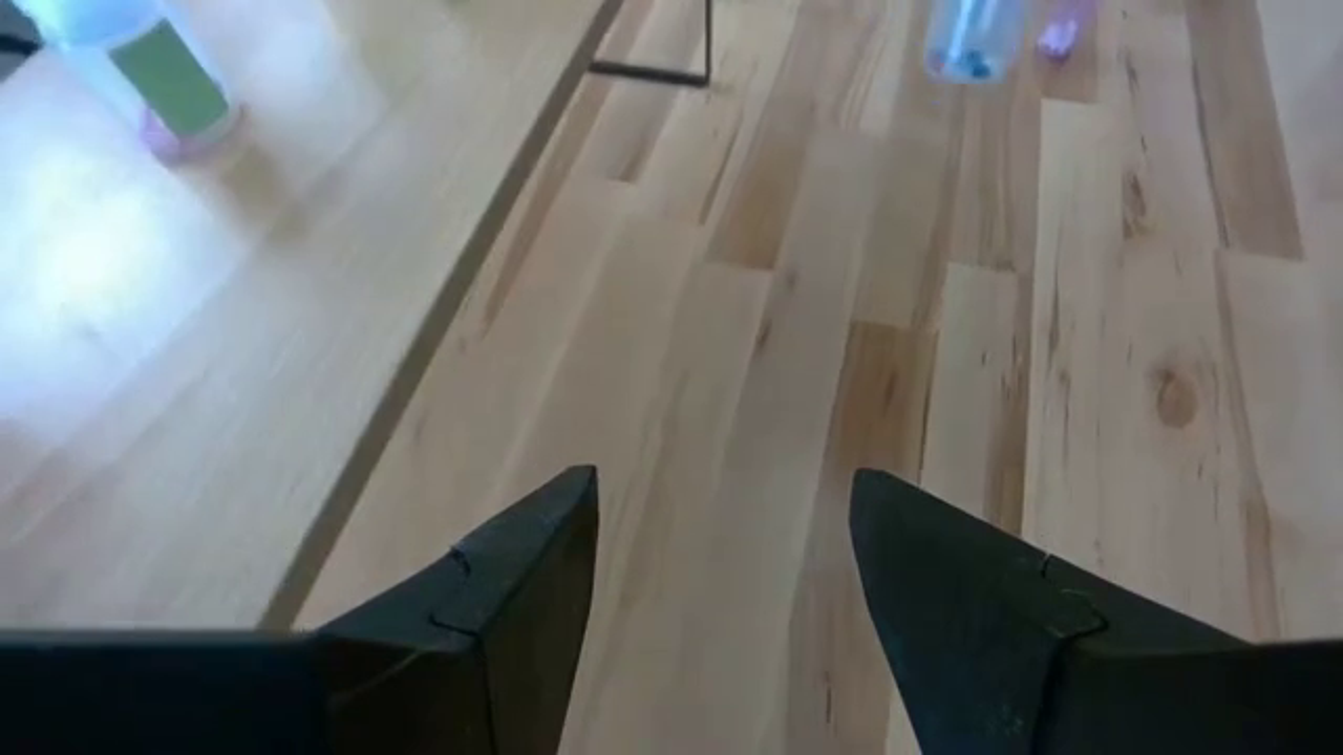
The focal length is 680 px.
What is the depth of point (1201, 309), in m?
0.338
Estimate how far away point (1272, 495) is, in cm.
29.2
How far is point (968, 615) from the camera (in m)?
0.073
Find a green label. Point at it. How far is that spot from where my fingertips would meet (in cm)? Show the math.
Where the fingertips would meet: at (738, 501), depth ≈ 11.0 cm
Green label: at (171, 80), depth ≈ 19.7 cm
Forward = object depth - fingertip depth = 19.7 - 11.0 = 8.7 cm
Right of the fingertips ≈ -15.8 cm
Down from the fingertips ≈ -10.8 cm
Straight-line distance = √(forward² + right² + down²) = √(8.7² + (-15.8)² + (-10.8)²) = 21.0 cm
